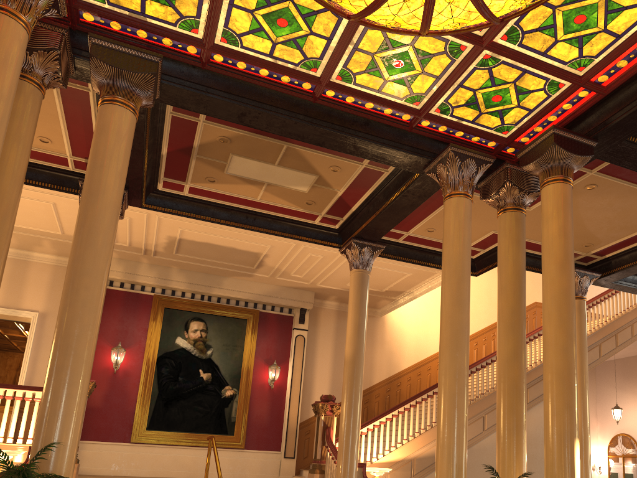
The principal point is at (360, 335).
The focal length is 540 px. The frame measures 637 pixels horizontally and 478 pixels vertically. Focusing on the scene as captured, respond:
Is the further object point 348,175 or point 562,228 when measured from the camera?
point 348,175

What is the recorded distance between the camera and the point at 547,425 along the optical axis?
5.69 metres

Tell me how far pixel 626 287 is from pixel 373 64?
799 centimetres

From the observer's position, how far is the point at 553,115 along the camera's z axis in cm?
638

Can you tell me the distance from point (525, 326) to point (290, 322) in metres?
8.32

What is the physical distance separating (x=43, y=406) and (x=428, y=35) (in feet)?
15.7

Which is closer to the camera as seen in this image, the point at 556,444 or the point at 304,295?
the point at 556,444

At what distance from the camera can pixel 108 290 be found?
1248cm

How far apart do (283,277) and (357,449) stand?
5.57 m

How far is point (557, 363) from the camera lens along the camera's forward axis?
5.75 m

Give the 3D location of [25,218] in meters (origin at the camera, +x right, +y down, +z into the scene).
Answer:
(-6.49, -2.24, 10.41)

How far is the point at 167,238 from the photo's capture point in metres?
11.0

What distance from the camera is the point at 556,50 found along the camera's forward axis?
539 centimetres

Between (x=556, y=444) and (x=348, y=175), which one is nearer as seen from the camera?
(x=556, y=444)

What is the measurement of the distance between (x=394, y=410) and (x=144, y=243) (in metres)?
6.25

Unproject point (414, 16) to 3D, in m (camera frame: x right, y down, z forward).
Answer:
(0.42, -2.70, 4.58)

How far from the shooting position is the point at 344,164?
25.3 feet

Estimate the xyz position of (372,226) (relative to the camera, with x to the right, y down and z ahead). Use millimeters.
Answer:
(161, -1801, 8976)

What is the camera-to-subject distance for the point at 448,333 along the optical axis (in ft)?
20.6

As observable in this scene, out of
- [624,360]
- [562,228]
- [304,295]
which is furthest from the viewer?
[624,360]

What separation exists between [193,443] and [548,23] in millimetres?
10776

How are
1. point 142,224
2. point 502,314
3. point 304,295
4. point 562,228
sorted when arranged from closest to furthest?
point 562,228
point 502,314
point 142,224
point 304,295

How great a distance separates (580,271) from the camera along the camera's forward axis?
1030 centimetres
